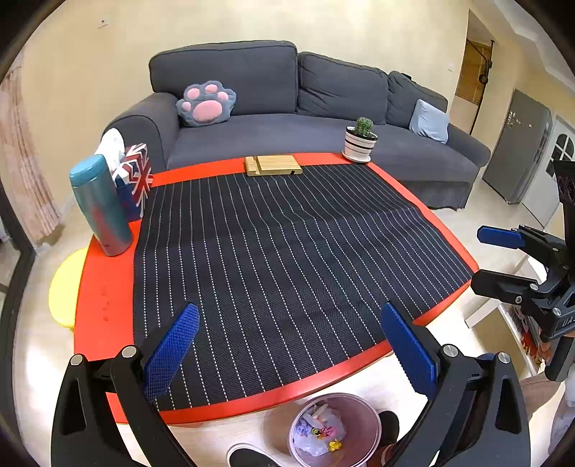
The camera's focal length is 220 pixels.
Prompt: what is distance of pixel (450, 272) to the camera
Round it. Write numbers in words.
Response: thirteen inches

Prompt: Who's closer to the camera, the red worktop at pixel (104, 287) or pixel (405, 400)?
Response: the red worktop at pixel (104, 287)

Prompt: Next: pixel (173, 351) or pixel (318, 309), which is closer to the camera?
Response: pixel (173, 351)

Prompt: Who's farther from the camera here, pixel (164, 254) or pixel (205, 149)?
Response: pixel (205, 149)

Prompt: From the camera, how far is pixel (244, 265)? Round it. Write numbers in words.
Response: twelve inches

